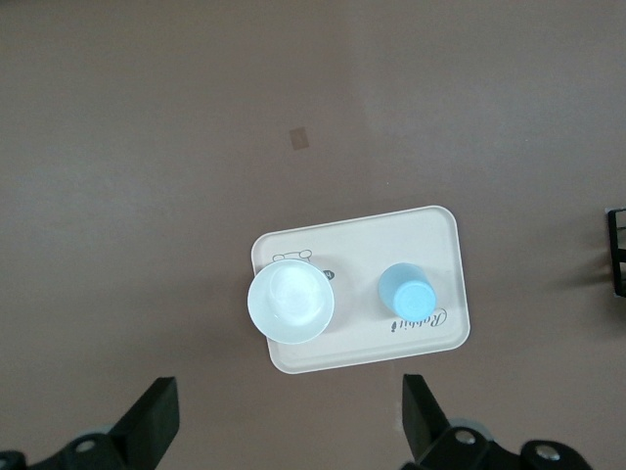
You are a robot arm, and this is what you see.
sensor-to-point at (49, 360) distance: 23.9 inches.
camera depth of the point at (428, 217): 22.1 inches.
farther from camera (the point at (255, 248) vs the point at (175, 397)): The point at (255, 248).
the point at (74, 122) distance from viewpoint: 22.3 inches.
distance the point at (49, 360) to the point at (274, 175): 18.5 inches.
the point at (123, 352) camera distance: 23.6 inches.
